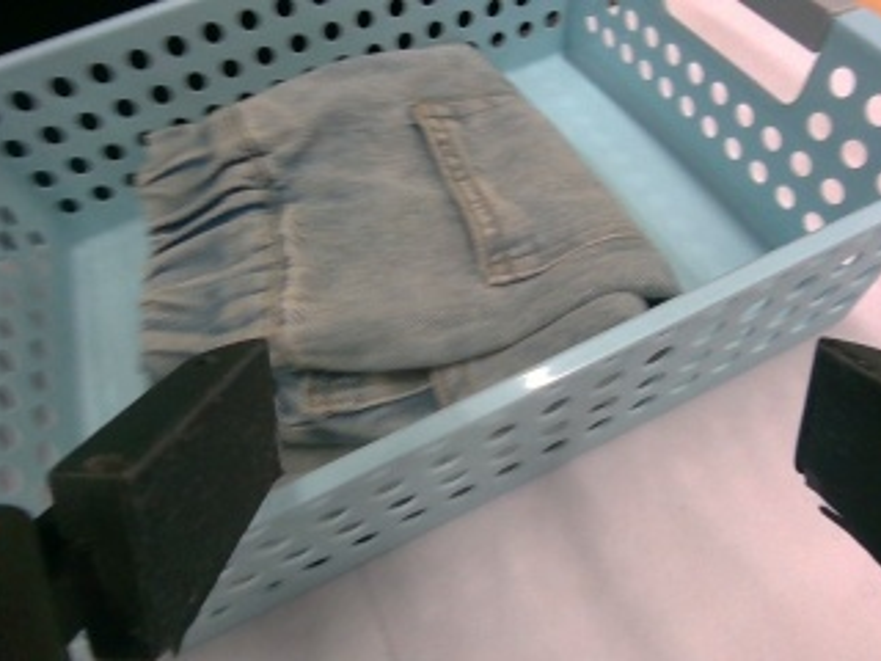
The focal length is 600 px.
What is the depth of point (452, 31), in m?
0.28
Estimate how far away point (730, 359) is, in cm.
18.5
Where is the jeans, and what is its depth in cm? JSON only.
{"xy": [389, 229], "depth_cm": 19.1}
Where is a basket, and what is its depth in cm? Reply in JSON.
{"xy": [780, 194], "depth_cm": 21.9}
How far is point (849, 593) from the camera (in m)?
0.17
